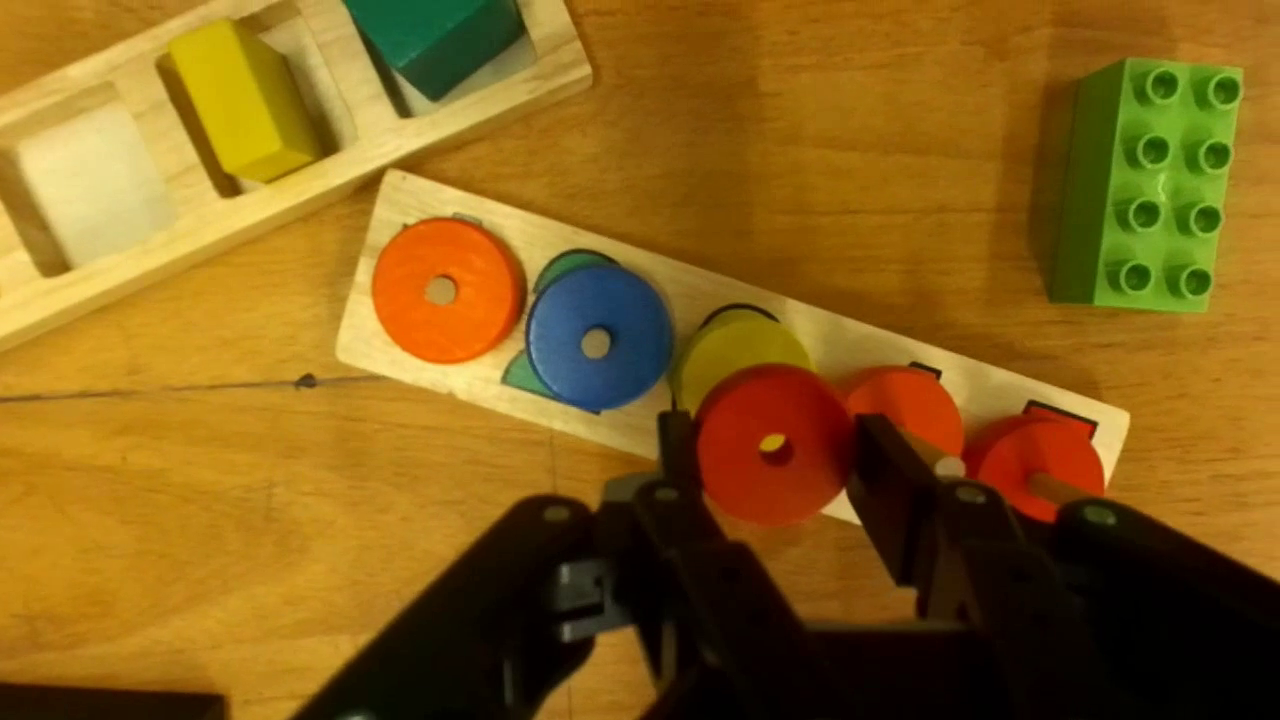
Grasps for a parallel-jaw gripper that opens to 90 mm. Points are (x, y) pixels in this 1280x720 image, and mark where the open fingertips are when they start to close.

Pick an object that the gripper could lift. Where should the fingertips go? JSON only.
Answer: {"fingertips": [[1098, 348], [1168, 37]]}

